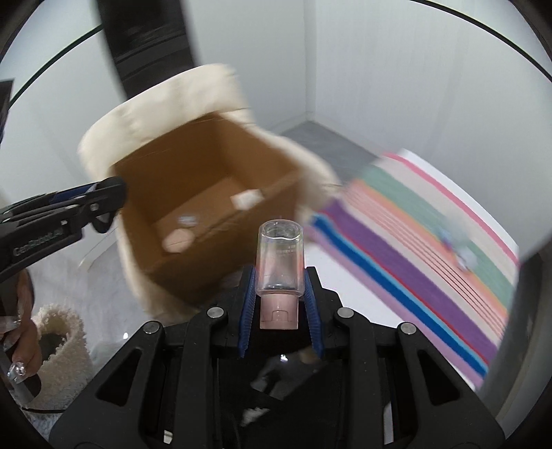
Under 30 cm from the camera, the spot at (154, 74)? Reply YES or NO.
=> NO
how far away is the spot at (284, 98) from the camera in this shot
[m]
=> 1.221 m
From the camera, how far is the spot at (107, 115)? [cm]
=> 39.3 cm
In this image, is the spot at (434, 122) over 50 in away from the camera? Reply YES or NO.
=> NO
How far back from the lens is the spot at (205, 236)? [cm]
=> 24.4 cm
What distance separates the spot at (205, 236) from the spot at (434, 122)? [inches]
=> 44.4 in
